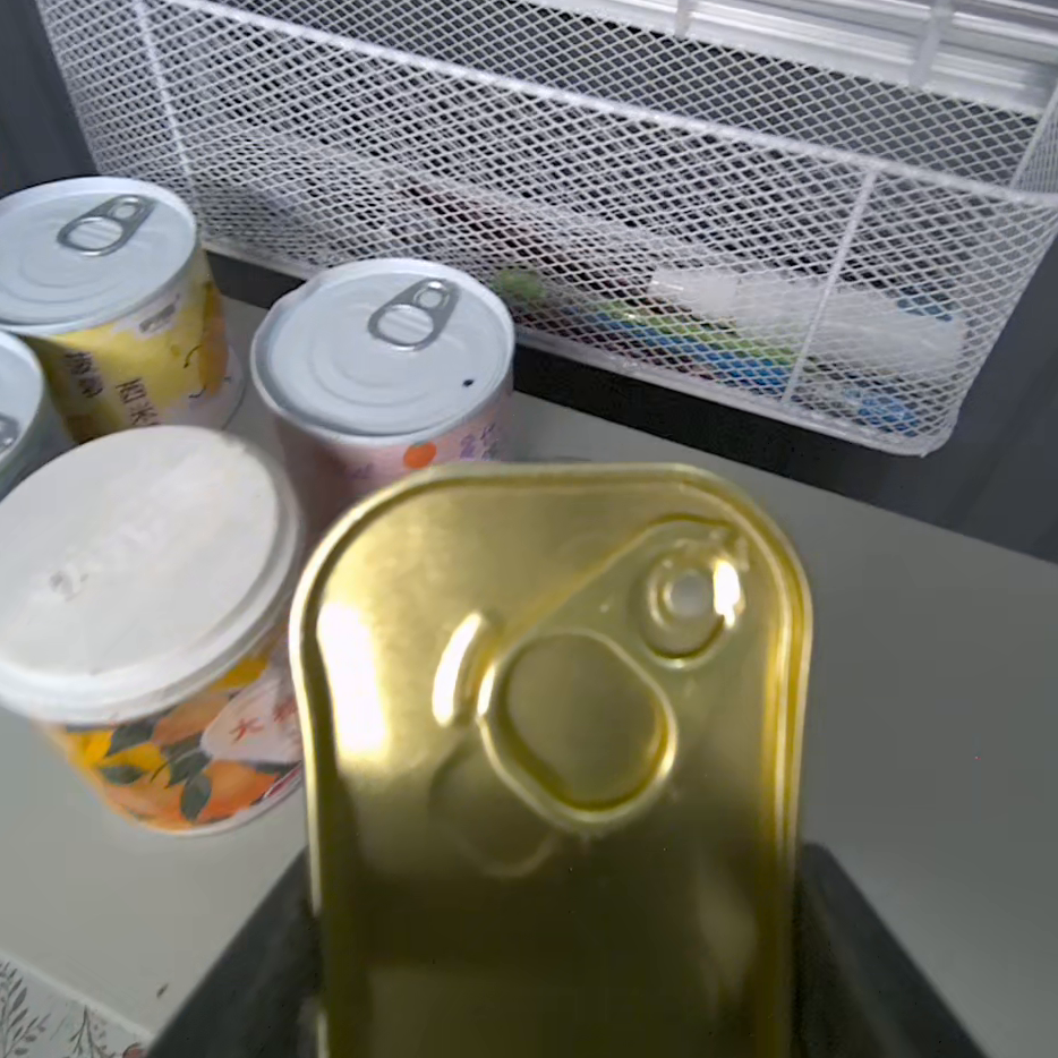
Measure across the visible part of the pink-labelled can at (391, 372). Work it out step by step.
Real size ≈ 7.2 cm
Opposite edges: (277, 416), (513, 326)
Size in the image = sqrt((513 - 277)^2 + (416 - 326)^2) = 253 px
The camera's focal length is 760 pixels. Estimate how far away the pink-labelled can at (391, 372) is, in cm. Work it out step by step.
Distance from the camera = focal length * real size / size in the image = 760 * 7.2 / 253 = 21.6 cm
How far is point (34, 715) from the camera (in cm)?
14.3
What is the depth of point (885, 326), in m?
0.308
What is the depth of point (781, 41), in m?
0.311
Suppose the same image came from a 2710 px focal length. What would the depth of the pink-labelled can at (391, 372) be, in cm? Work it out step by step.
Distance from the camera = focal length * real size / size in the image = 2710 * 7.2 / 253 = 77.1 cm
